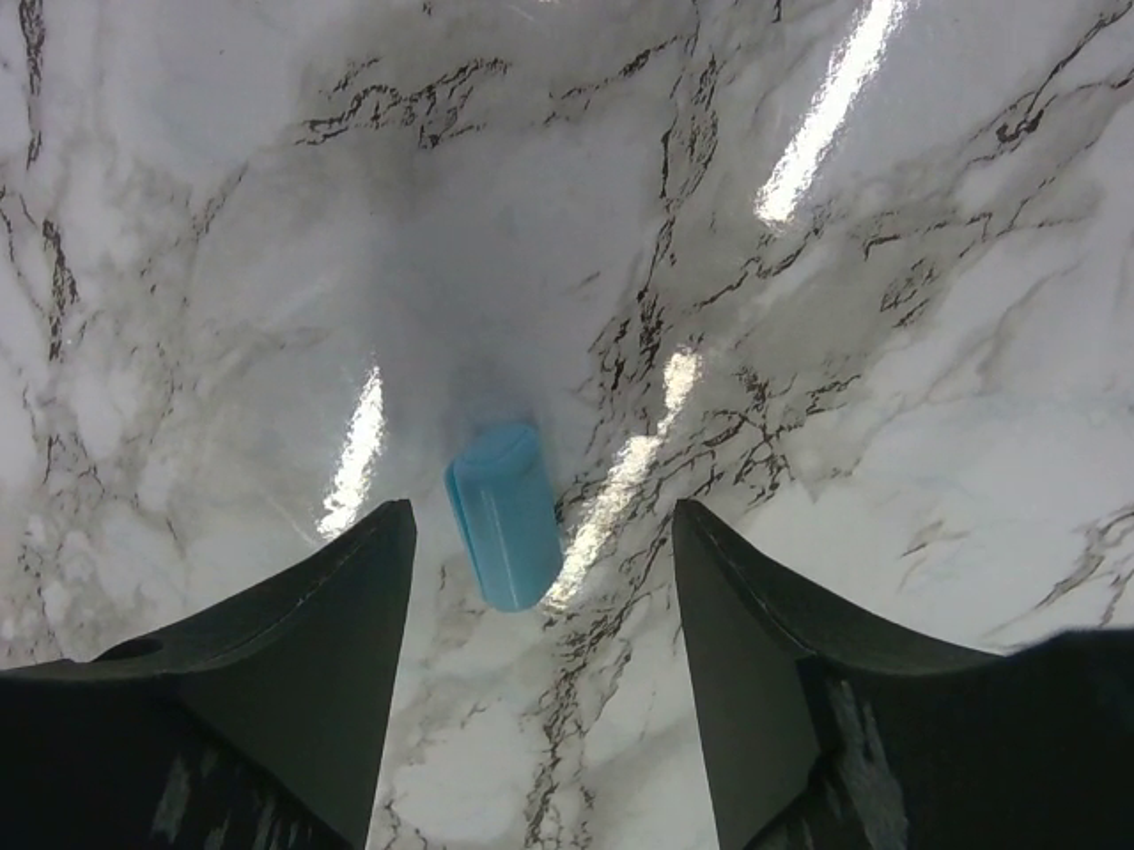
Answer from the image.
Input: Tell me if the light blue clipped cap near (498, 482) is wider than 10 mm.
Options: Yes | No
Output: Yes
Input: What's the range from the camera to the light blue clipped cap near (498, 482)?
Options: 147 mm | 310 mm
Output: 147 mm
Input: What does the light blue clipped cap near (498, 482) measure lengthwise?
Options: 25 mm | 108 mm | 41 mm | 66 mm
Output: 41 mm
